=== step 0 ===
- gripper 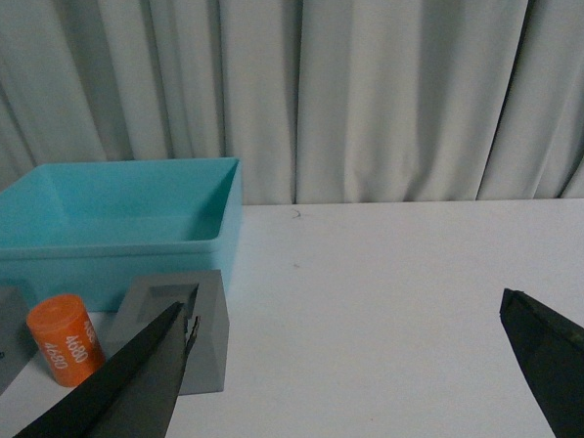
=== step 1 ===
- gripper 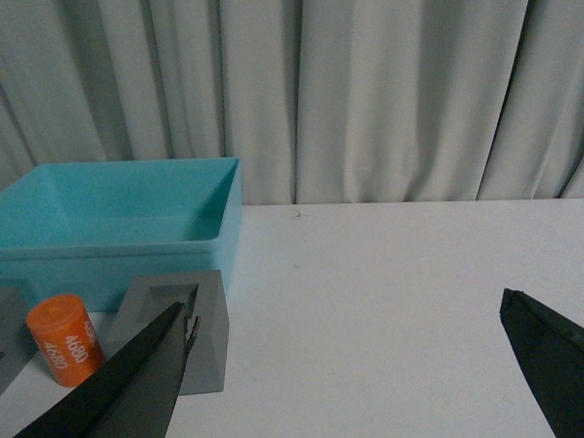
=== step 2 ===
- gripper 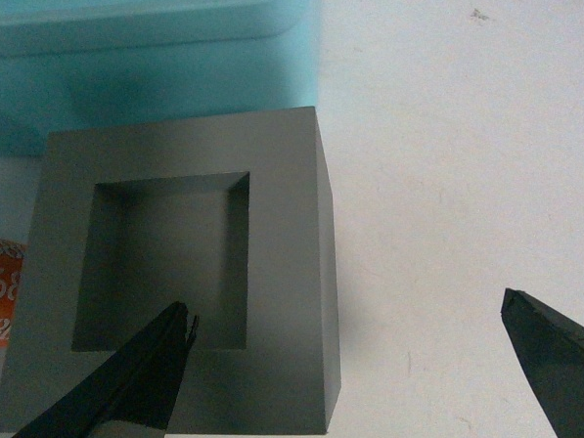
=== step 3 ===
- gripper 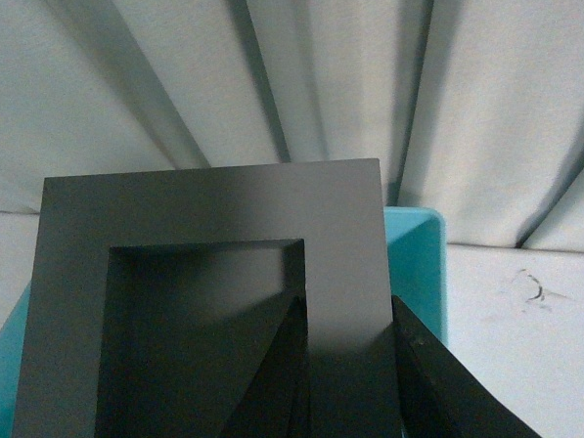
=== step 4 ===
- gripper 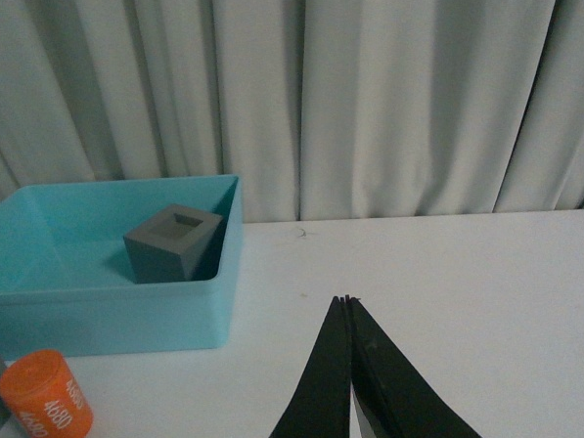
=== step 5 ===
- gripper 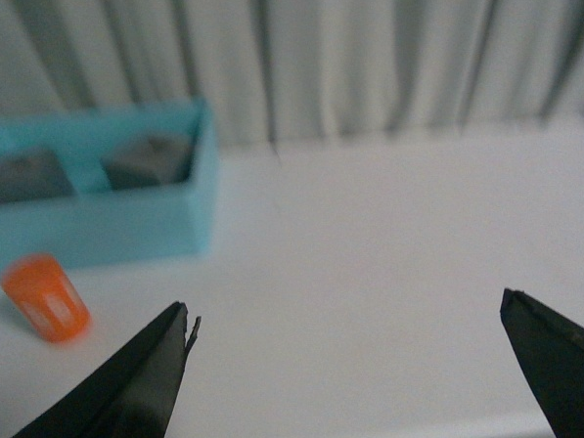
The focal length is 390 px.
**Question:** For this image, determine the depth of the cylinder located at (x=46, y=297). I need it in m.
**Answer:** About 0.342 m

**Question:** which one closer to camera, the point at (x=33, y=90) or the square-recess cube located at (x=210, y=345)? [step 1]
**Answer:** The square-recess cube located at (x=210, y=345)

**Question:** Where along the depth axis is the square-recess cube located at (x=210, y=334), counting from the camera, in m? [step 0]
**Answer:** About 0.335 m

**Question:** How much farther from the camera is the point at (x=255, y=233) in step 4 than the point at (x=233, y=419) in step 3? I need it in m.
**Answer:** 0.558 m

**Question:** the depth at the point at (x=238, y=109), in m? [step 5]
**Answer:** About 0.614 m

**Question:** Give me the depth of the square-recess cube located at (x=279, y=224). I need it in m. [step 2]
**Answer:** About 0.112 m

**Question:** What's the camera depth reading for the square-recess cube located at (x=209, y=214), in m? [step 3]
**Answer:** About 0.099 m

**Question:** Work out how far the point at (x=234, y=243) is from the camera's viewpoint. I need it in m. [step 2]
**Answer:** About 0.123 m

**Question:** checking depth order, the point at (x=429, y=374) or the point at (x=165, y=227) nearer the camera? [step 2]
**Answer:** The point at (x=165, y=227)

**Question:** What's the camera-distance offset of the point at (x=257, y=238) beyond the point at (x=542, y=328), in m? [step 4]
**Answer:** About 0.174 m

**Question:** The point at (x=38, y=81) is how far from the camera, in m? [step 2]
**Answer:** About 0.149 m

